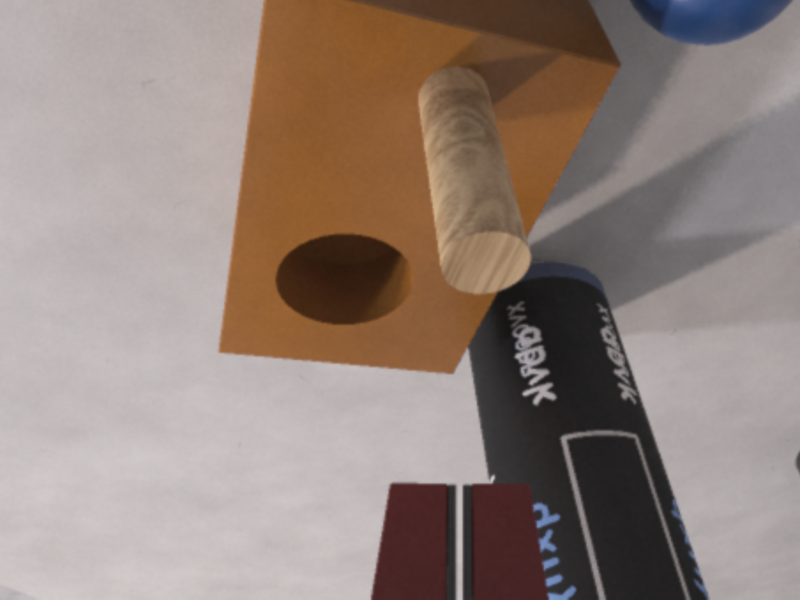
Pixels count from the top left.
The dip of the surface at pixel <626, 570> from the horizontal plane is 90°.
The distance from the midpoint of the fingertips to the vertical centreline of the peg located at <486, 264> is 3.6 cm.
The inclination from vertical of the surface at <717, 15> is 68°.
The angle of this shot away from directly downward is 50°.
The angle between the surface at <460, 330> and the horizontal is 0°.
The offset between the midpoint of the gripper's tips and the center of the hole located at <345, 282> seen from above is 2.8 cm.
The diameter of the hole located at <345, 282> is 3.5 cm.
